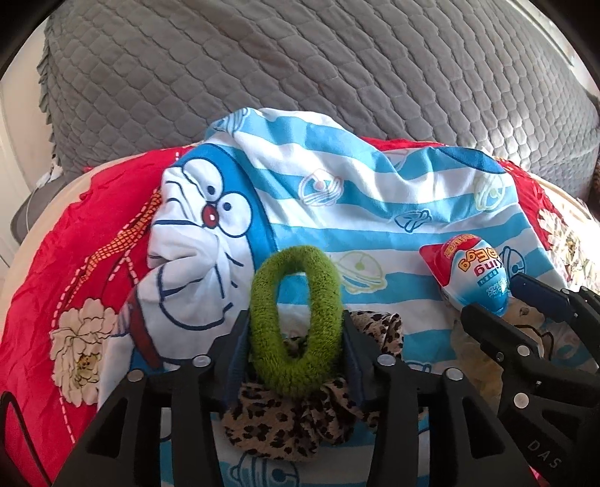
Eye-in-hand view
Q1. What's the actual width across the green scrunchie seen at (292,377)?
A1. 4.3 cm

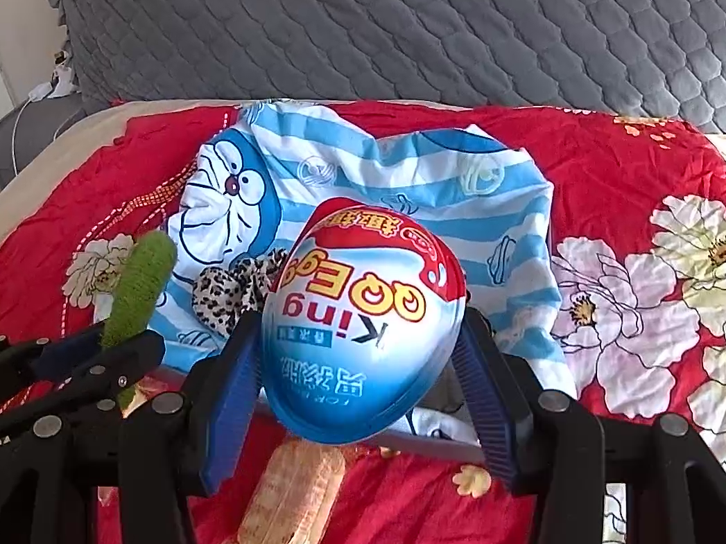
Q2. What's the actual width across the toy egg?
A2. 4.5 cm

